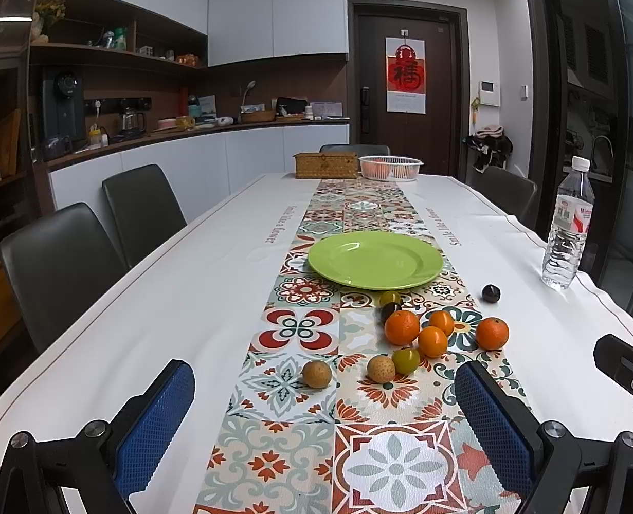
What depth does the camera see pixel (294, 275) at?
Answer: Around 49.7 cm
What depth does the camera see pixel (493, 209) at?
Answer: Around 84.5 cm
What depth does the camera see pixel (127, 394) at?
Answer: Around 26.3 cm
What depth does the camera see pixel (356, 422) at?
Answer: Around 23.9 cm
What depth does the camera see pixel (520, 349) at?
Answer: Around 30.4 cm
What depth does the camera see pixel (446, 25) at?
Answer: Around 199.7 cm
